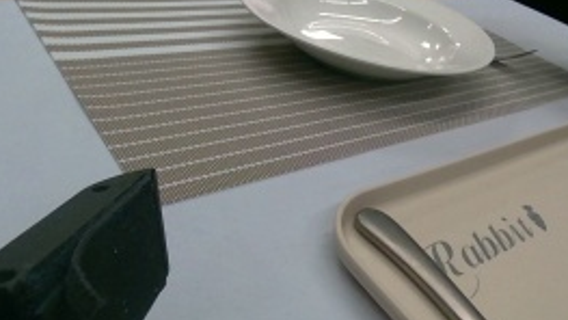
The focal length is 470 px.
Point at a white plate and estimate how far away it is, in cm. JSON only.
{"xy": [374, 31], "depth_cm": 44.1}
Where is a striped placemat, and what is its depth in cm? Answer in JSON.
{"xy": [217, 107], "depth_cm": 28.6}
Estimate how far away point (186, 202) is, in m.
0.216
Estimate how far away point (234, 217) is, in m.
0.214
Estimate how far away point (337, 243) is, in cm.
19.7
